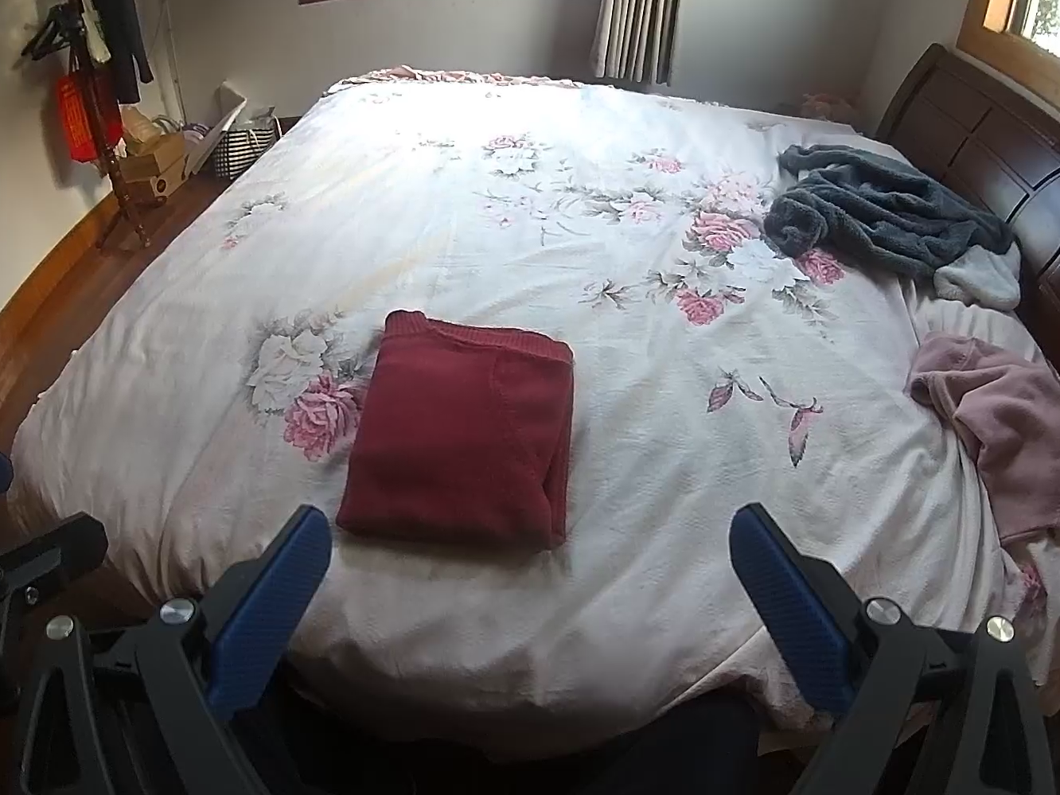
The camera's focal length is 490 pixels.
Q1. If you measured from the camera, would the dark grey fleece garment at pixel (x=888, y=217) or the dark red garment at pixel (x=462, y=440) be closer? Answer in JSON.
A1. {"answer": "dark red garment"}

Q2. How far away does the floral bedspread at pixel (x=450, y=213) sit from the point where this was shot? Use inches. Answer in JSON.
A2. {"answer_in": 35.7}

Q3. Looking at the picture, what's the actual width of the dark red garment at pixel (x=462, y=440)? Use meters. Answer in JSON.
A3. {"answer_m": 0.238}

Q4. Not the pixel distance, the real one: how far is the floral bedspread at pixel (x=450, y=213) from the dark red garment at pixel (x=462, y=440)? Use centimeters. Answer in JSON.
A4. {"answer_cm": 55.9}

